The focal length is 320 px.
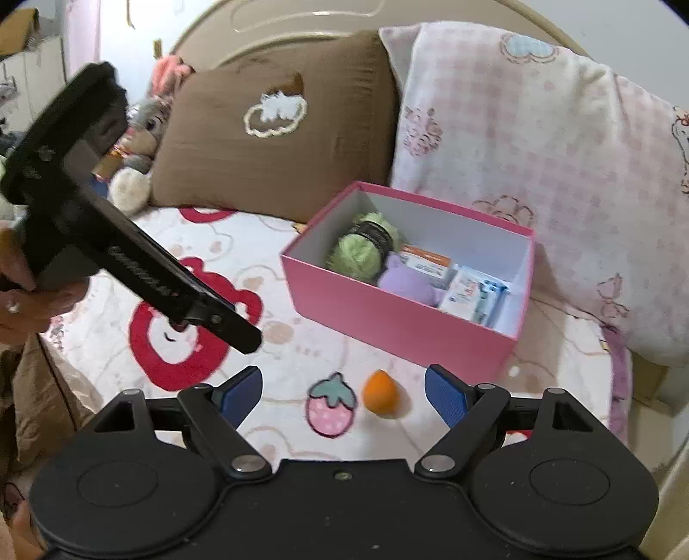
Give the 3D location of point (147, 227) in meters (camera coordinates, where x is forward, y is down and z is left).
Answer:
(0.644, -0.171, 0.459)

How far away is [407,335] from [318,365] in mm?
116

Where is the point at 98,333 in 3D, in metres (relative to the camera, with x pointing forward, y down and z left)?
(0.423, 0.056, 0.407)

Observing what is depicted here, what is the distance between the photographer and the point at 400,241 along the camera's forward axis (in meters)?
0.51

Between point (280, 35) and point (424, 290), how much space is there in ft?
1.95

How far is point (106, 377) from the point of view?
36.6 centimetres

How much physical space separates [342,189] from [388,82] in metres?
0.19

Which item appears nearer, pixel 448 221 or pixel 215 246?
pixel 448 221

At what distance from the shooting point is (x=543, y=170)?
0.34 metres

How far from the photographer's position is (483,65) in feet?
0.99

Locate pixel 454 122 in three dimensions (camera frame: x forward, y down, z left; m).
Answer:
(0.365, -0.237, -0.151)

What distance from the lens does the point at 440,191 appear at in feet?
1.42

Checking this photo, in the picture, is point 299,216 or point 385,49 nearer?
point 385,49

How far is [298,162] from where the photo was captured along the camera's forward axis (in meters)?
0.50

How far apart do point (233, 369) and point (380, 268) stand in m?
0.24

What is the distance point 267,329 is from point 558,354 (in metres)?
0.40

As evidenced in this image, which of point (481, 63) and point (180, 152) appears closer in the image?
point (481, 63)

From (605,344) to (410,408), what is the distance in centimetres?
30.9

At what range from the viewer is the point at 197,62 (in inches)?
25.06

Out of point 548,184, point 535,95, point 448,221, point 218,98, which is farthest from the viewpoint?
point 218,98

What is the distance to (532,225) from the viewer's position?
38.5cm

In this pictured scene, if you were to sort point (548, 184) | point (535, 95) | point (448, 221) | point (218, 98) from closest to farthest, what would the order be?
point (535, 95) < point (548, 184) < point (448, 221) < point (218, 98)

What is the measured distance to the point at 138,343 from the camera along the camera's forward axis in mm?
413
